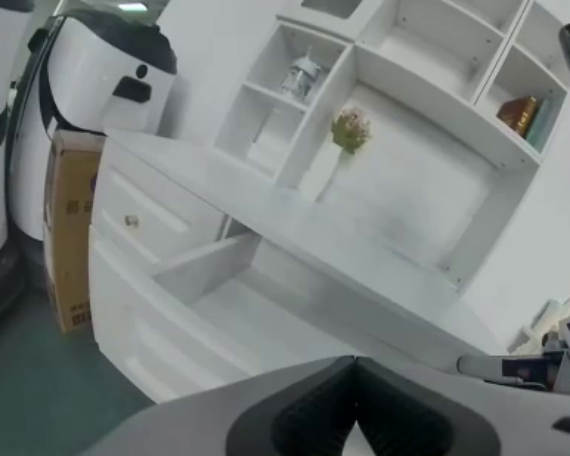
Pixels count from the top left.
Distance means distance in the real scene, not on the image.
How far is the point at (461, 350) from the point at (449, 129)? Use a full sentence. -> The vector from the point at (461, 350) to the point at (449, 129) has a length of 795 mm.
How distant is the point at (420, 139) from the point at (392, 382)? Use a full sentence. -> The real-world distance between the point at (392, 382) and the point at (420, 139) is approximately 925 mm.
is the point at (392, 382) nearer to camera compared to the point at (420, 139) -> Yes.
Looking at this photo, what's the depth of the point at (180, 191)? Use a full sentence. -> The distance from the camera to the point at (180, 191) is 403 mm.
